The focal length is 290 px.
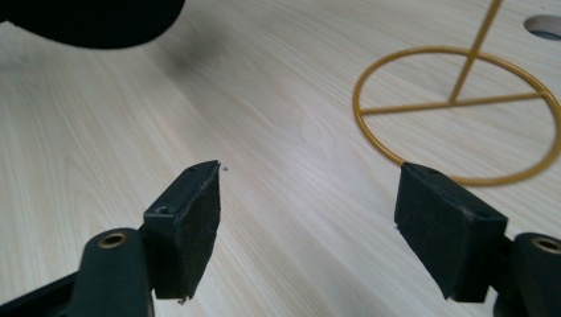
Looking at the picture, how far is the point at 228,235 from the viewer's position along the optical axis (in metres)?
0.20

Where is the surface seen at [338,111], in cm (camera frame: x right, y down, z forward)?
(5.1, -4.1, 25.4)

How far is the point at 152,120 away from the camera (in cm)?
27.3

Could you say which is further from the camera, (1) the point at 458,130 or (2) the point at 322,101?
(2) the point at 322,101

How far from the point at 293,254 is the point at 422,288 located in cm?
7.8

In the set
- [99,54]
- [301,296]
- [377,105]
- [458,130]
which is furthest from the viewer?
[99,54]

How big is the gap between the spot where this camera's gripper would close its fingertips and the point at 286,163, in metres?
0.12

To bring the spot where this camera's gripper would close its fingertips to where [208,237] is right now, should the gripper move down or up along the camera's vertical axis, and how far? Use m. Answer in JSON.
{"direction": "down", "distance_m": 0.017}

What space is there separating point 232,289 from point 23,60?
1.354 ft

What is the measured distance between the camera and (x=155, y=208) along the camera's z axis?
0.226 feet

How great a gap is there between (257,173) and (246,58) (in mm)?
153

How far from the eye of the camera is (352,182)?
210 millimetres

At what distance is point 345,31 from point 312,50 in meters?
0.05

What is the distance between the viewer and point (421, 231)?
3.44 inches

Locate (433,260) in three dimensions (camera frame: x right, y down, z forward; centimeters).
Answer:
(4.4, 2.9, 8.2)

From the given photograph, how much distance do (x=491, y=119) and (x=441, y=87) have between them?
0.161 feet

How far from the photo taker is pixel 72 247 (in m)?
0.20

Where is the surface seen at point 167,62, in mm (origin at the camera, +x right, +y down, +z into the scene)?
(-129, -110, 328)

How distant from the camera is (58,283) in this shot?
0.193 feet

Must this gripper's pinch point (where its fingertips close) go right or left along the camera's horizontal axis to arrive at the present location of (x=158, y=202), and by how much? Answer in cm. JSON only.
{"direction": "left", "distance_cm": 3.9}

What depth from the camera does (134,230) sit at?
6.8 centimetres

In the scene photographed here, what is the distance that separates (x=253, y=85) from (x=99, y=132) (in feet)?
0.50

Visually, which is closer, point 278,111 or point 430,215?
point 430,215

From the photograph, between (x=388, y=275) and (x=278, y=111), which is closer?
(x=388, y=275)

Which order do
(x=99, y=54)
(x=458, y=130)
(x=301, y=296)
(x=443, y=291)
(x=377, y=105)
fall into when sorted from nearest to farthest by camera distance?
(x=443, y=291)
(x=301, y=296)
(x=458, y=130)
(x=377, y=105)
(x=99, y=54)

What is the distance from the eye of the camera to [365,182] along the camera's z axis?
20.9 cm

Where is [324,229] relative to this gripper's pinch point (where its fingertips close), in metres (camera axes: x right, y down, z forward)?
(0.021, 0.041, 0.080)
